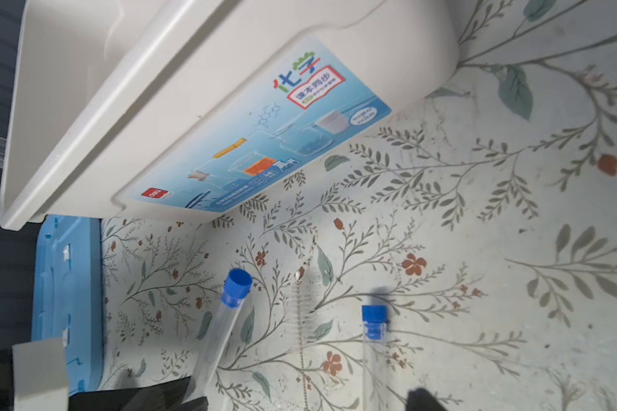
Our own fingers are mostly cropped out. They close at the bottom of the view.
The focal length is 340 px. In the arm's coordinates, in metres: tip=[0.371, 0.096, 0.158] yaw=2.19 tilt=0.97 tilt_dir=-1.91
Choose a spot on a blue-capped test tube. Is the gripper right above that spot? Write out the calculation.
Blue-capped test tube: pixel (237, 286)
Spot straight below the gripper: (435, 358)
Error right in the image ≈ -0.087 m
Error up in the image ≈ 0.040 m
Image right, in the arm's axes = (cos(yaw), sin(yaw)) = (cos(2.19), sin(2.19)) = (-0.580, 0.814)
Image up, in the arm's axes = (-sin(yaw), cos(yaw)) = (-0.814, -0.580)
Move = error right × image right + error up × image up = -0.087 × (-0.580, 0.814) + 0.040 × (-0.814, -0.580) = (0.018, -0.094) m
Goal = tip + move = (0.371, 0.096) + (0.018, -0.094) = (0.389, 0.002) m
Length of the move = √(0.018² + (-0.094)²) = 0.096 m
Lined up (within 0.02 m)? 0.096 ≥ 0.02, so no
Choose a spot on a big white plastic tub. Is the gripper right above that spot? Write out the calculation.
Big white plastic tub: pixel (173, 19)
Spot straight below the gripper: (435, 358)
Error right in the image ≈ -0.023 m
Error up in the image ≈ 0.117 m
Image right, in the arm's axes = (cos(yaw), sin(yaw)) = (cos(2.19), sin(2.19)) = (-0.580, 0.814)
Image up, in the arm's axes = (-sin(yaw), cos(yaw)) = (-0.814, -0.580)
Move = error right × image right + error up × image up = -0.023 × (-0.580, 0.814) + 0.117 × (-0.814, -0.580) = (-0.082, -0.087) m
Goal = tip + move = (0.371, 0.096) + (-0.082, -0.087) = (0.289, 0.009) m
Length of the move = √((-0.082)² + (-0.087)²) = 0.120 m
Lined up (within 0.02 m)? 0.120 ≥ 0.02, so no
